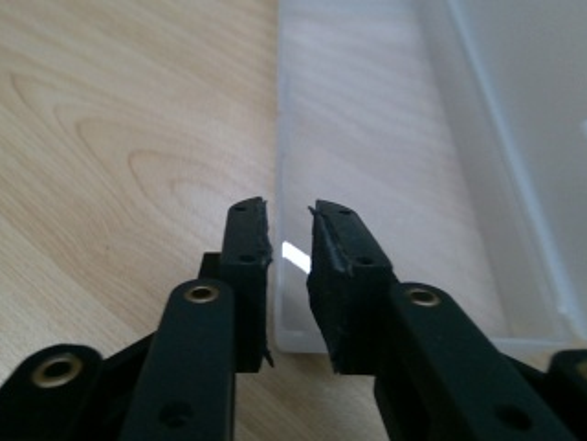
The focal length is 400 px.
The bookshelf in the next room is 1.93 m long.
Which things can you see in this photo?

I can see a black two-fingered gripper, a clear plastic container and a surface with a wood grain pattern.

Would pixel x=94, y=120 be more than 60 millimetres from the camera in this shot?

yes

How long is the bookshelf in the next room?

1.93 m

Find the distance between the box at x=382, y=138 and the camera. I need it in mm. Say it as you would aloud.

one hundred fifty-eight millimetres

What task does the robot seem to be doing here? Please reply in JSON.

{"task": "unclear, possibly reaching toward the edge of a clear plastic container", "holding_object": false}

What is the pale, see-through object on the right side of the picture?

It looks like a clear plastic box or tray.

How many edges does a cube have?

12 edges

